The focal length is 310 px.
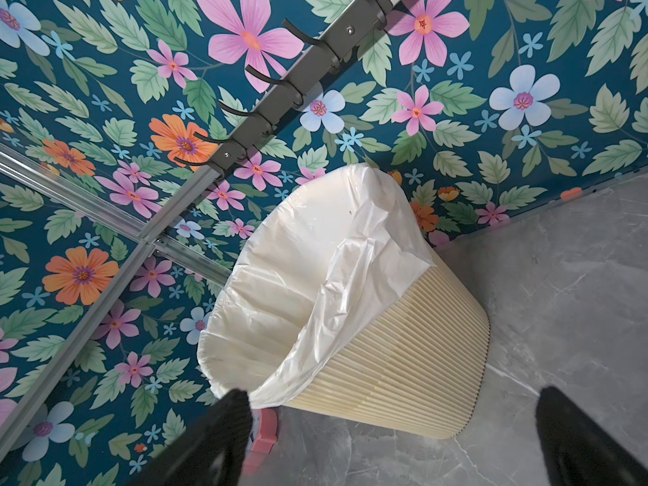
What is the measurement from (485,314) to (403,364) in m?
0.212

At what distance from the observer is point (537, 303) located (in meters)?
0.402

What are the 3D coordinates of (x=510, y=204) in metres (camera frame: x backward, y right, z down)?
(-0.500, 0.334, -0.063)

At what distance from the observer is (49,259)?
781 mm

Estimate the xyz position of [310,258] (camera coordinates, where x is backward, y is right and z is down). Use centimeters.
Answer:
(-49.7, -1.6, 2.2)

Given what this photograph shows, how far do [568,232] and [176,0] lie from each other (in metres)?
0.616

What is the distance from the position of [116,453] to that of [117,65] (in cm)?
69.7

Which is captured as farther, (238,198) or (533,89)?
(238,198)

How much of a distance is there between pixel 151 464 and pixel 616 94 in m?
0.529

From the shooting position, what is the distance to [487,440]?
14.78 inches

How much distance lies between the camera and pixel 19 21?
1.714 feet

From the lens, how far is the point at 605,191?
0.392 meters

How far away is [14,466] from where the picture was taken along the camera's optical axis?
0.680 meters

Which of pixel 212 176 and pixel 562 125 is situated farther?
pixel 212 176

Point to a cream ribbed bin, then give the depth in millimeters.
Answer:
(406,366), 320 millimeters

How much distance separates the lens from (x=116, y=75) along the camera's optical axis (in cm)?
54.3

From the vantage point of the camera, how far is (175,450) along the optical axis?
0.078m

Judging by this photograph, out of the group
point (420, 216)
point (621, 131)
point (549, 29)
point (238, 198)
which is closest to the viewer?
point (549, 29)
